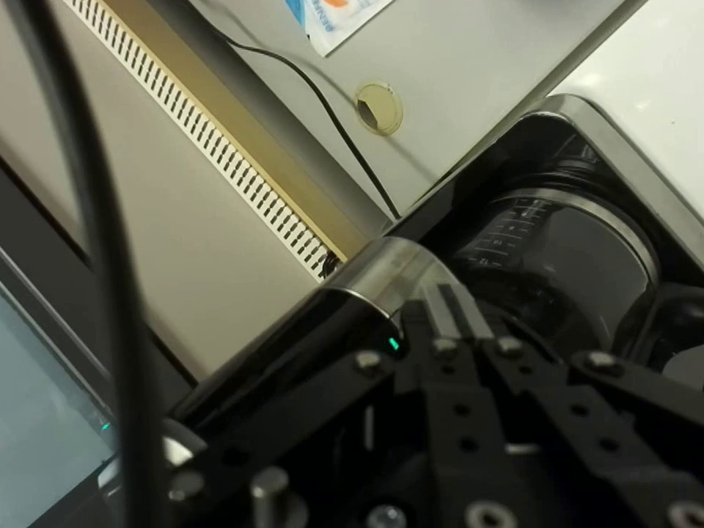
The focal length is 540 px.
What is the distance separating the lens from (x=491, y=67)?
556 millimetres

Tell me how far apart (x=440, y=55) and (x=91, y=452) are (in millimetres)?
573

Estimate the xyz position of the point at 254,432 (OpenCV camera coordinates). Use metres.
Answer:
(-0.018, 0.030, 0.097)

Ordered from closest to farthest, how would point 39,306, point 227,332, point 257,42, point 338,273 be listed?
point 338,273, point 39,306, point 227,332, point 257,42

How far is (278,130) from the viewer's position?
28.29 inches

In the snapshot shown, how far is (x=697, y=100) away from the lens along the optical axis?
0.343m

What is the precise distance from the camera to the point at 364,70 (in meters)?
0.647

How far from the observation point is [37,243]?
563 mm

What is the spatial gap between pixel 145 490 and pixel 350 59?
639 millimetres

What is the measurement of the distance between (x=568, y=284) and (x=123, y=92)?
63.4 cm

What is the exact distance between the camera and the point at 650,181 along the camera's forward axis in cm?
35.7

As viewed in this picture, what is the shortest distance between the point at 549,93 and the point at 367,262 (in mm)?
248

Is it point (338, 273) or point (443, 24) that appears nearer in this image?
point (338, 273)

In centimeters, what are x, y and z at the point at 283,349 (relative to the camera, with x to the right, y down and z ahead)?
(-2.5, 3.1, 19.6)

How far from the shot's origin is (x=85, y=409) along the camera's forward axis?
572mm

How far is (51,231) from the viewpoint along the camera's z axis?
1.890 ft

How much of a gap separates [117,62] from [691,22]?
659 millimetres

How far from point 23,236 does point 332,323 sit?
49.2 cm

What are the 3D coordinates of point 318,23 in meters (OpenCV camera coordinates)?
(-0.041, -0.294, 0.658)

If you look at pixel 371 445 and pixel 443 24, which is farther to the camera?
pixel 443 24

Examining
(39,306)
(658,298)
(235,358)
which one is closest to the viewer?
(235,358)

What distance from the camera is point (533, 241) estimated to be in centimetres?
32.1

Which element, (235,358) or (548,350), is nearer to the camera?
(235,358)
